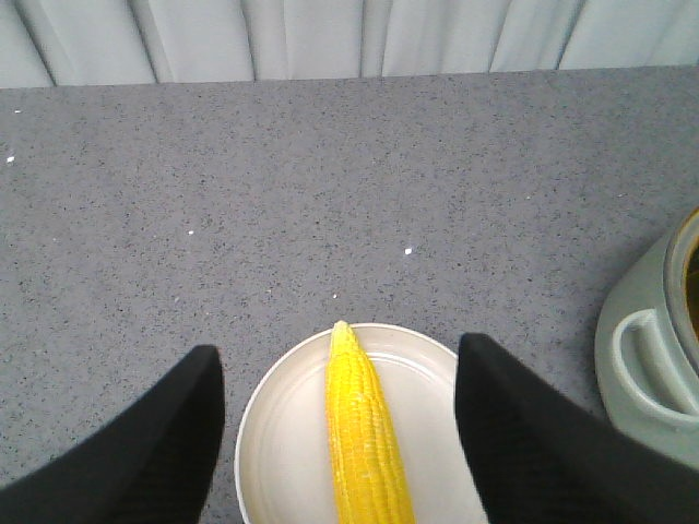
The separation between the fingertips and the white plate at pixel x=289, y=438 measures 316 mm.
